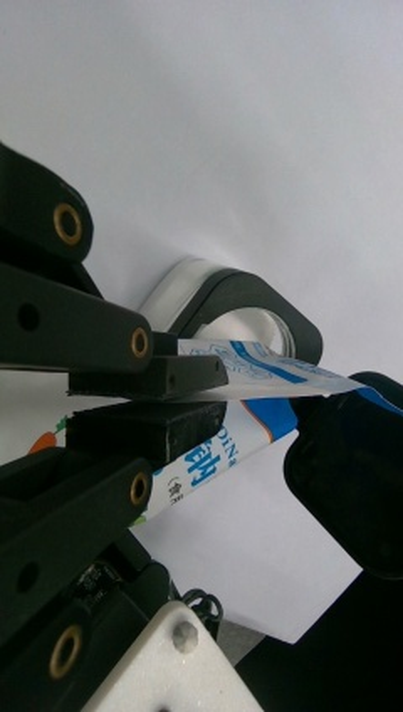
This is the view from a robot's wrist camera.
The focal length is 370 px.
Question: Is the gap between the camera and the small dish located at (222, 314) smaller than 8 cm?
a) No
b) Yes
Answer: a

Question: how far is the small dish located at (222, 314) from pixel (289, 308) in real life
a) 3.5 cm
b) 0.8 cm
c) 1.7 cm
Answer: a

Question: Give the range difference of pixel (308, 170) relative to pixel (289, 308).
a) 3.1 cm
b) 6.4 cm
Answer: b

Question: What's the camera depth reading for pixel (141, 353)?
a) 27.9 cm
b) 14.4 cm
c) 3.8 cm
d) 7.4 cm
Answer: d

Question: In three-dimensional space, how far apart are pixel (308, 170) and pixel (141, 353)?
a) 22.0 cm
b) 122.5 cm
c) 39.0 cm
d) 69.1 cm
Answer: a

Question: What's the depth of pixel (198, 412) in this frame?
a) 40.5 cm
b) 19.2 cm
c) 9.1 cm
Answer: c

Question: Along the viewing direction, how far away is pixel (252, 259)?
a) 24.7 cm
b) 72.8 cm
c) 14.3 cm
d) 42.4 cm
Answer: a

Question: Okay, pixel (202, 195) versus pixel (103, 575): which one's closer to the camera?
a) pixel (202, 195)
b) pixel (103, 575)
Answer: b

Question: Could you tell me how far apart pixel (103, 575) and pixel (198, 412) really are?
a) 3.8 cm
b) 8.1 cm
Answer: b

